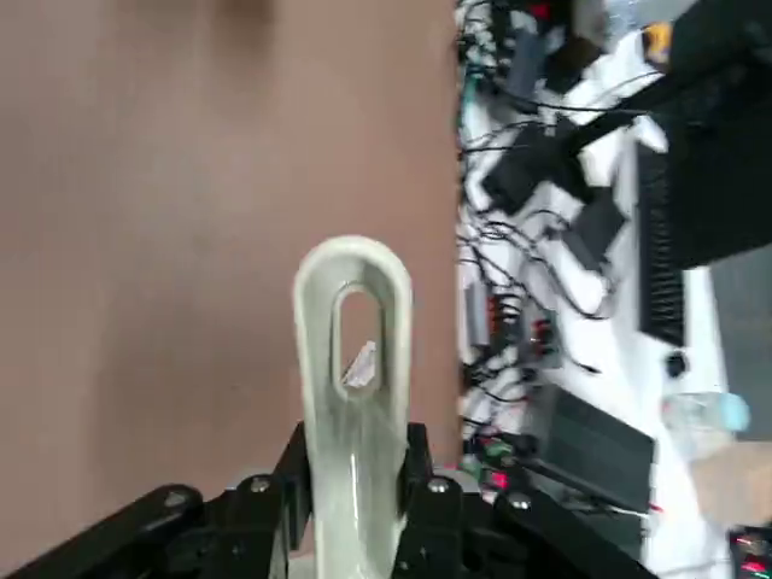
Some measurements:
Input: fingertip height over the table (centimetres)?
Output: 39.4cm
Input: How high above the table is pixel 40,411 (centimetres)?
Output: 0.0cm
